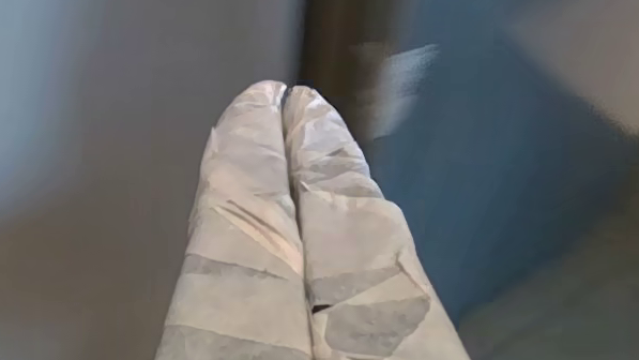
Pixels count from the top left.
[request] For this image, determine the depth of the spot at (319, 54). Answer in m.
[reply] 0.65 m.
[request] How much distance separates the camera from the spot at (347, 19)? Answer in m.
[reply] 0.62 m.
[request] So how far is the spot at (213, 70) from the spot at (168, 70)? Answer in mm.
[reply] 41 mm.
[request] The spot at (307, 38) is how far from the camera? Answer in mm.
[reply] 634 mm.
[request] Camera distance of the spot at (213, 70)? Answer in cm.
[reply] 62 cm.
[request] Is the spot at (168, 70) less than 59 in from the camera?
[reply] Yes.
